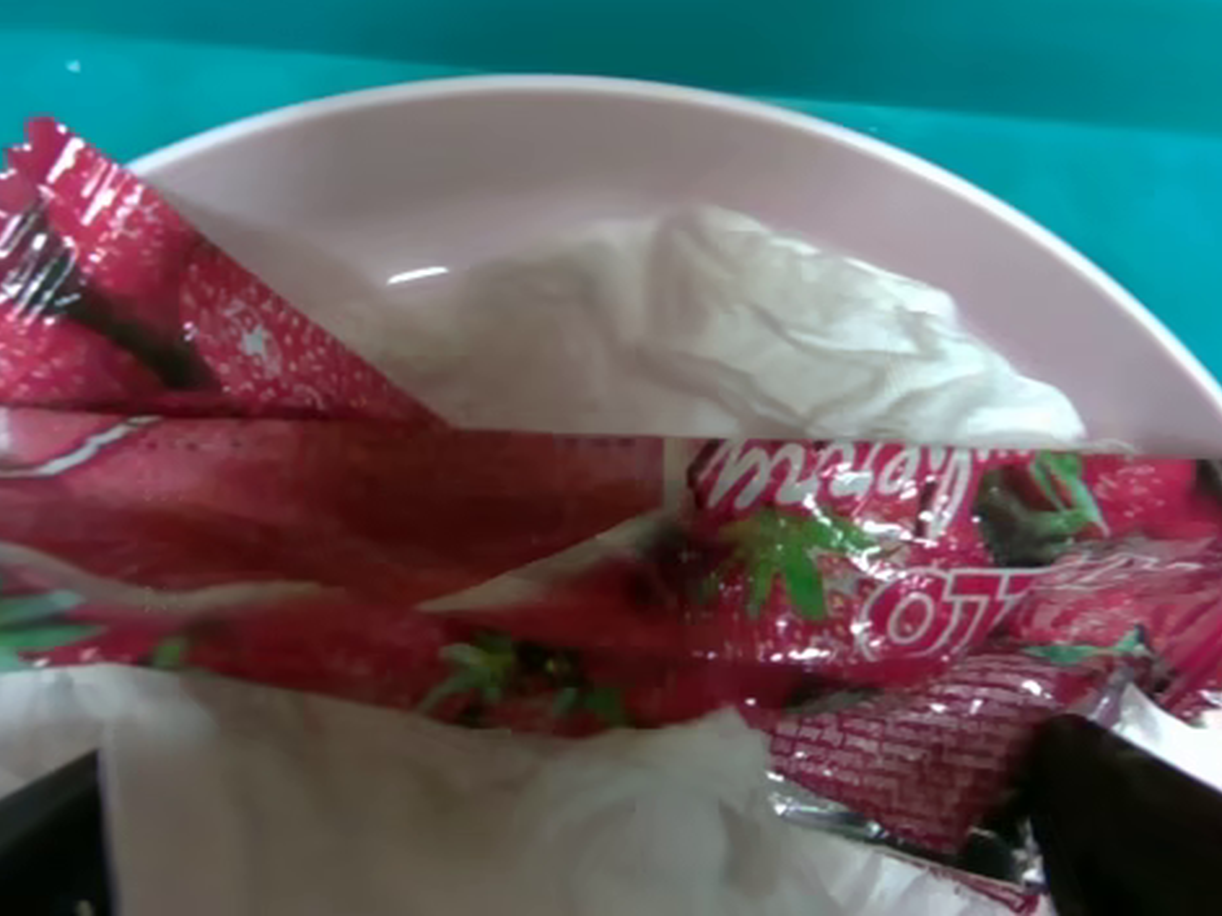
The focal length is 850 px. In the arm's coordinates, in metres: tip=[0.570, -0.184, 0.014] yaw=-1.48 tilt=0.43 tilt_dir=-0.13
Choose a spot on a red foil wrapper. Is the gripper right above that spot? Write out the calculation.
Red foil wrapper: at (582, 525)
Spot straight below the gripper: (629, 749)
Error right in the picture ≈ -0.006 m
Error up in the picture ≈ 0.027 m
Picture right, in the arm's axes = (cos(yaw), sin(yaw)) = (cos(-1.48), sin(-1.48)) = (0.091, -0.996)
Picture up, in the arm's axes = (-sin(yaw), cos(yaw)) = (0.996, 0.091)
Move = error right * picture right + error up * picture up = -0.006 * (0.091, -0.996) + 0.027 * (0.996, 0.091) = (0.026, 0.008) m
Goal = tip + move = (0.570, -0.184) + (0.026, 0.008) = (0.596, -0.176) m
Distance to move = sqrt(0.026^2 + 0.008^2) = 0.027 m
Lined up (within 0.02 m)? 0.027 >= 0.02, so no
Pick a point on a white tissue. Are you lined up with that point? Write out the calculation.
White tissue: at (688, 320)
Spot straight below the gripper: (629, 749)
Error right in the picture ≈ 0.007 m
Error up in the picture ≈ 0.049 m
Picture right, in the arm's axes = (cos(yaw), sin(yaw)) = (cos(-1.48), sin(-1.48)) = (0.091, -0.996)
Picture up, in the arm's axes = (-sin(yaw), cos(yaw)) = (0.996, 0.091)
Move = error right * picture right + error up * picture up = 0.007 * (0.091, -0.996) + 0.049 * (0.996, 0.091) = (0.049, -0.003) m
Goal = tip + move = (0.570, -0.184) + (0.049, -0.003) = (0.619, -0.187) m
Distance to move = sqrt(0.049^2 + (-0.003)^2) = 0.049 m
Lined up (within 0.02 m)? 0.049 >= 0.02, so no
